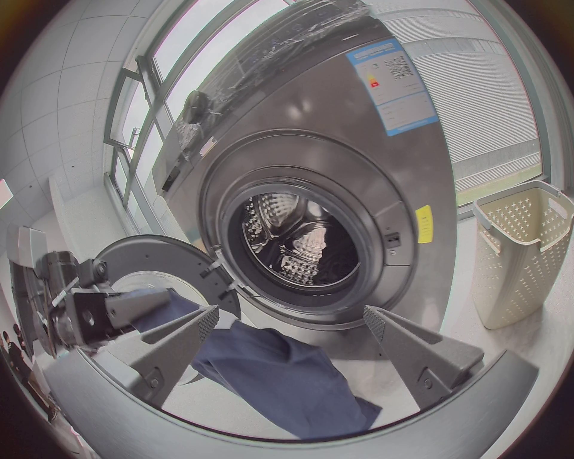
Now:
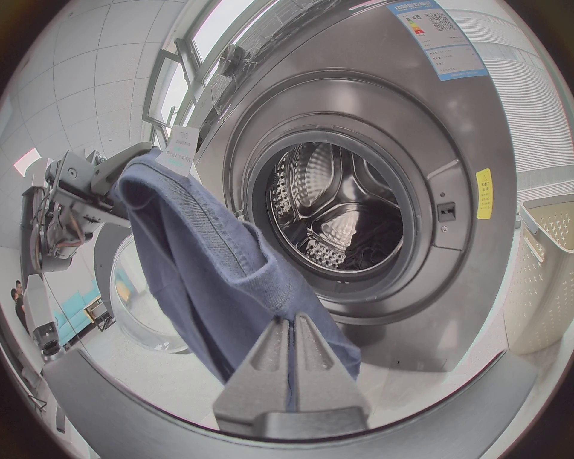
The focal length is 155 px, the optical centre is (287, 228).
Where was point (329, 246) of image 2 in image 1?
[302, 260]
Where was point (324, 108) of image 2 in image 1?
[284, 162]
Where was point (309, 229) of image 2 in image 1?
[282, 247]
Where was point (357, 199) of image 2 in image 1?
[322, 216]
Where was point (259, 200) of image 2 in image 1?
[233, 232]
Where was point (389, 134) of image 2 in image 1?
[341, 184]
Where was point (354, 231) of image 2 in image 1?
[324, 244]
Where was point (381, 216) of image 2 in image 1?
[345, 230]
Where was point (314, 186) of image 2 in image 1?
[283, 207]
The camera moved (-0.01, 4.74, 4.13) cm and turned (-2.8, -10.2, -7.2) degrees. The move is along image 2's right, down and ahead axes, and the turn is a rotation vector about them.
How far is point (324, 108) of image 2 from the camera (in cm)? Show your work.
Same point in image 1: (284, 162)
Lens distortion: too large to triangulate
Depth ≈ 15.9 cm
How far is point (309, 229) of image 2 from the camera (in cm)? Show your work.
Same point in image 1: (282, 247)
Lens distortion: small
Without the rotation = (282, 247) rotated by (2.8, 10.2, 7.2) degrees = (308, 240)
Parallax in y = 240 - 229 = 11 px
Pixels from centre = 240 - 228 = 12 px
Depth = (focal length × move down - pixels from centre × move ahead) / parallax = (155 × 4.74 - 12 × 4.13) / 11 = (734.7 - 49.56) / 11 = 685.14 / 11 = 62.3 cm
